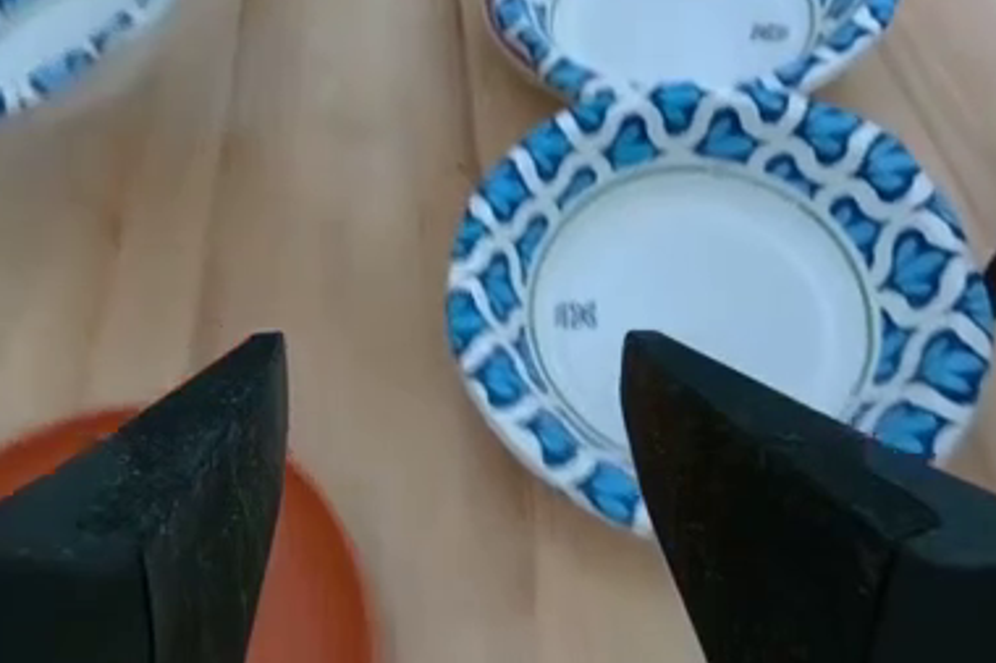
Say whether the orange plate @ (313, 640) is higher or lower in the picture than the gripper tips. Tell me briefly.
In the picture, the orange plate @ (313, 640) appears lower than the gripper tips.
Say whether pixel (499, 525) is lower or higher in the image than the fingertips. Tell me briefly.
Pixel (499, 525) is lower in the image.
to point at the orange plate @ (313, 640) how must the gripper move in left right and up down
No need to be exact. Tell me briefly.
Correction is 3 cm to the left and 17 cm down.
